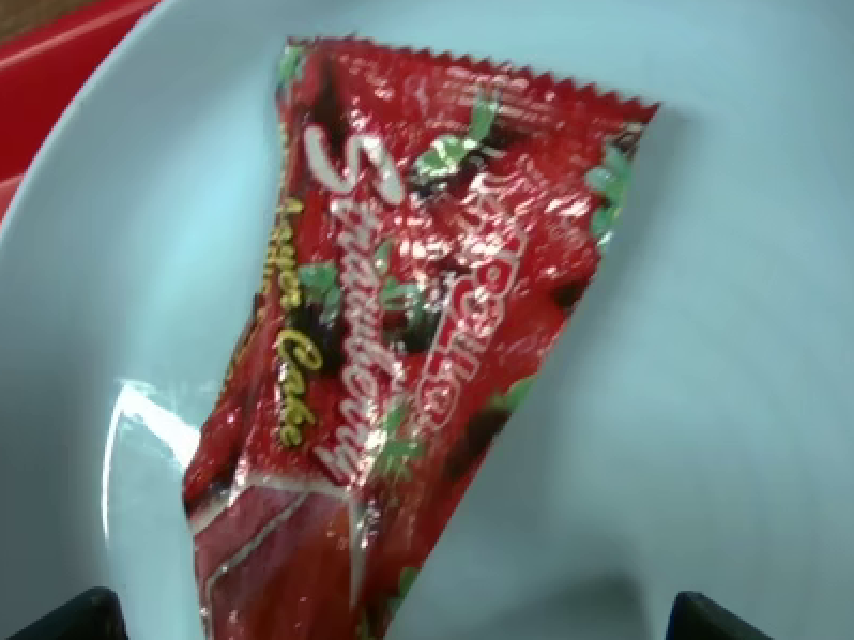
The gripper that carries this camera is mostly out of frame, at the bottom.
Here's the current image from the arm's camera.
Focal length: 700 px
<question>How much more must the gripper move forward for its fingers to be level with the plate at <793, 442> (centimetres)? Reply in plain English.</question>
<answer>The along-axis distance from the fingertips to the plate at <793, 442> works out to 1.3 centimetres.</answer>
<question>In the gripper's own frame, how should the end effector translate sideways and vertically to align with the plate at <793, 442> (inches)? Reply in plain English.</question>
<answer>In the tool frame, pointing the fingers straight at the plate at <793, 442> calls for a shift of 2.2 inches right and 0.8 inches up.</answer>
